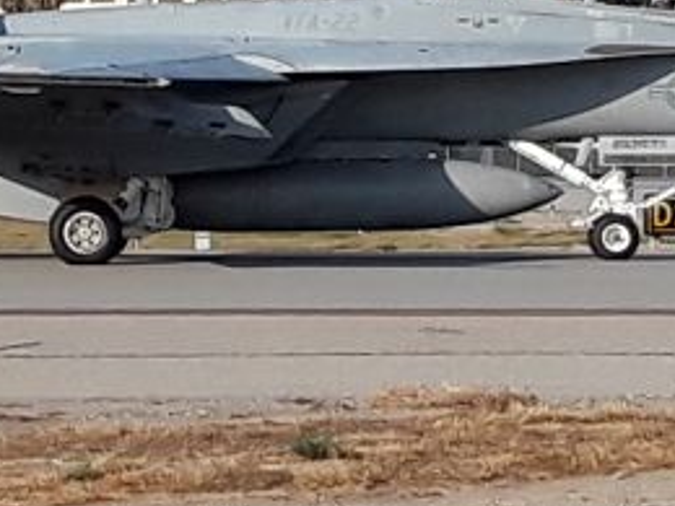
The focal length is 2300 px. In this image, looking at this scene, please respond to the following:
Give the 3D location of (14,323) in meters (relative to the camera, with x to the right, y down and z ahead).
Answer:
(-2.62, 0.57, 18.62)

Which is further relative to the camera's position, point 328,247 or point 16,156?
point 328,247

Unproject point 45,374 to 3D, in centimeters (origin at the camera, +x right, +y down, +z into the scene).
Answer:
(-195, 82, 1540)

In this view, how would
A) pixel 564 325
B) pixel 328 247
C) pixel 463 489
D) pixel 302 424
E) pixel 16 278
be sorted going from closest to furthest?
pixel 463 489 < pixel 302 424 < pixel 564 325 < pixel 16 278 < pixel 328 247

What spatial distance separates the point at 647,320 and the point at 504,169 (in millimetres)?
5666

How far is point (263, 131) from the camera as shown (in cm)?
2429

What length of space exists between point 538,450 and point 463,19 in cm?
1382

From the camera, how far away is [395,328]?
1830cm

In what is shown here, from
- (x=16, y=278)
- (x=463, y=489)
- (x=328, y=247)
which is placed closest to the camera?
(x=463, y=489)

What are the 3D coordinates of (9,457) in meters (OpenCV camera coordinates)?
(-1.69, 1.05, 11.84)

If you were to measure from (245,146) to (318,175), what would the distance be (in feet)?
2.72

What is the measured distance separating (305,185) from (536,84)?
2954 mm

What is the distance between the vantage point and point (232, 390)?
1471cm

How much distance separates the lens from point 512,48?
25.0m

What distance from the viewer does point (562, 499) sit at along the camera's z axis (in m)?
10.6

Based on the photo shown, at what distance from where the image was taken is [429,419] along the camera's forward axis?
525 inches

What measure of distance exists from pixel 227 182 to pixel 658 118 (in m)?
4.84

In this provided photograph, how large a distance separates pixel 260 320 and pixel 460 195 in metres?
5.42

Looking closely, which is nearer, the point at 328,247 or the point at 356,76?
the point at 356,76

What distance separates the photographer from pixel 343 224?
24.1 metres

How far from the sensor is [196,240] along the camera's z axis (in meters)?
30.8

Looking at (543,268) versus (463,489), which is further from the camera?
(543,268)

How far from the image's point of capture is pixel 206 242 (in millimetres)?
30296
